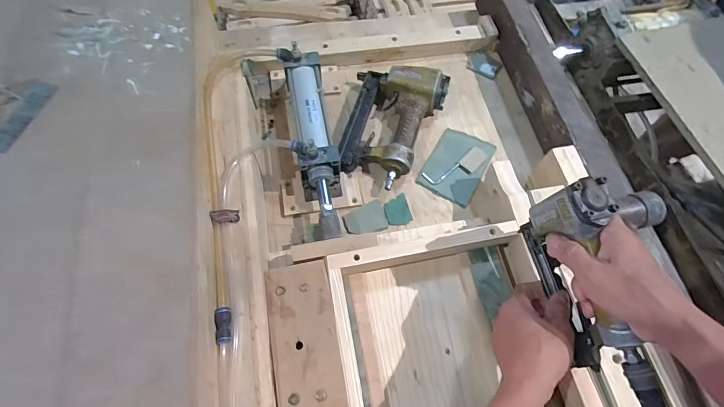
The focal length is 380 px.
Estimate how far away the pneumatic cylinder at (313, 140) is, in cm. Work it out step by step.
Edge pixels: (294, 41), (334, 238)
Physical span: about 31.5 cm
Span in the image = sqrt((334 - 294)^2 + (238 - 41)^2) = 201 px
Depth = focal length * physical span / span in the image = 380 * 31.5 / 201 = 59.6 cm
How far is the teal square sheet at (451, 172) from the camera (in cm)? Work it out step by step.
Edge pixels: (471, 135), (439, 196)
Physical span: about 11.6 cm
Span in the image = sqrt((471 - 439)^2 + (196 - 135)^2) = 69 px
Depth = focal length * physical span / span in the image = 380 * 11.6 / 69 = 63.9 cm
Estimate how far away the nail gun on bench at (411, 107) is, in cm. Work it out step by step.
Edge pixels: (421, 66), (387, 190)
Physical span: about 21.6 cm
Span in the image = sqrt((421 - 387)^2 + (190 - 66)^2) = 129 px
Depth = focal length * physical span / span in the image = 380 * 21.6 / 129 = 63.6 cm
